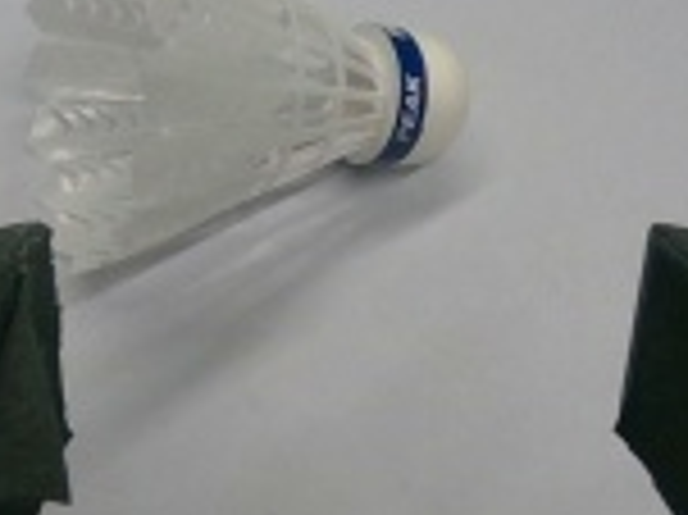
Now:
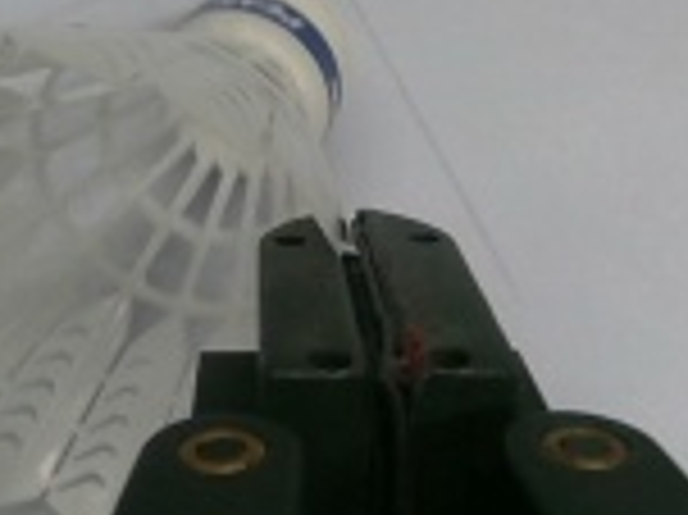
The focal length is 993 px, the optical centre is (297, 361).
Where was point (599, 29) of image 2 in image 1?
out of view
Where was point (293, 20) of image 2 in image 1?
out of view
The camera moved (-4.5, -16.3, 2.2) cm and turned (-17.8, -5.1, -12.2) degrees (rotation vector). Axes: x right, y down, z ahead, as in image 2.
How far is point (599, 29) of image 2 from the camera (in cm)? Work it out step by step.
Match in image 1: out of view, so can't triangulate
Estimated depth: about 17.0 cm
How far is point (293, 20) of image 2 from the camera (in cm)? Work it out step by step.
Match in image 1: out of view, so can't triangulate
Estimated depth: about 15.4 cm
